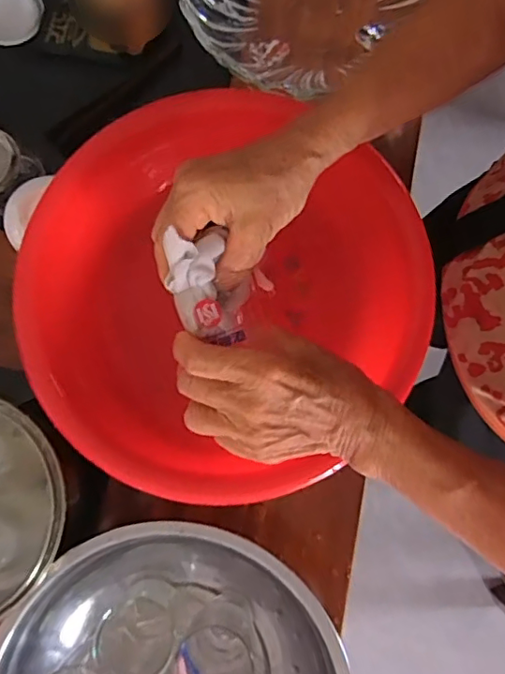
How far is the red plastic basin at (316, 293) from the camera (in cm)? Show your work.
Edges: (11, 298), (435, 298)
Physical size ≈ 34.7 cm
Size in pixels = 435 - 11 = 424 px
Focal length ≈ 550 px
Distance = focal length * physical size / size in pixels = 550 * 34.7 / 424 = 45.0 cm
